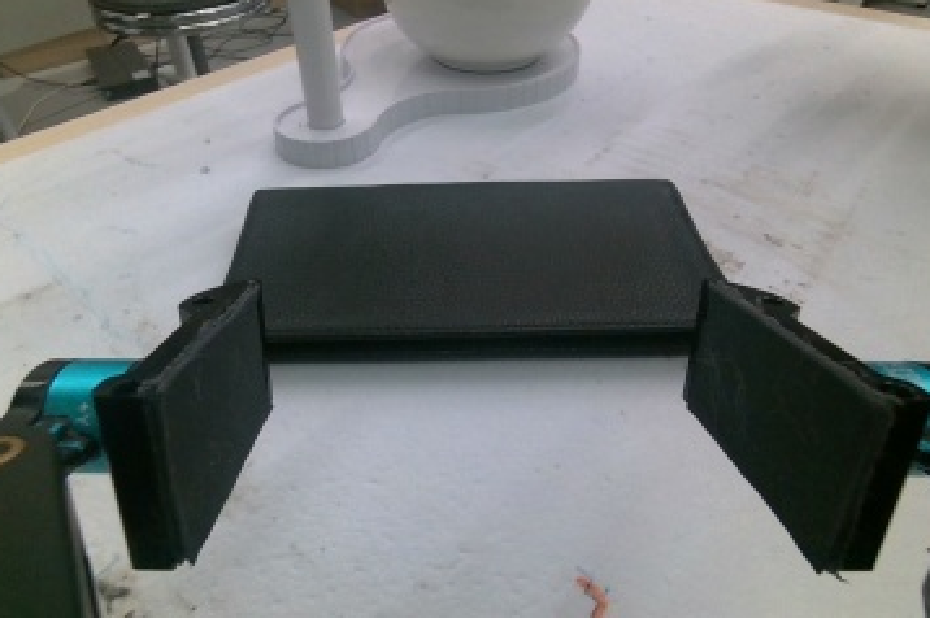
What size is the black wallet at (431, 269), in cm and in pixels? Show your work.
Real span ≈ 18.6 cm
Edge pixels: (229, 273), (712, 264)
Apparent span = √((712 − 229)² + (273 − 264)²) = 483 px
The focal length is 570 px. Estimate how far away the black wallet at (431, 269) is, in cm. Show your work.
Depth = focal length × real span ÷ apparent span = 570 × 18.6 ÷ 483 = 22.0 cm
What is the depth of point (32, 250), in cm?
25.7
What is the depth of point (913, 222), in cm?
26.7
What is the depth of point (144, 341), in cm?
21.4
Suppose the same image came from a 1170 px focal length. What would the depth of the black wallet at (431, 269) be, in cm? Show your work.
Depth = focal length × real span ÷ apparent span = 1170 × 18.6 ÷ 483 = 45.1 cm
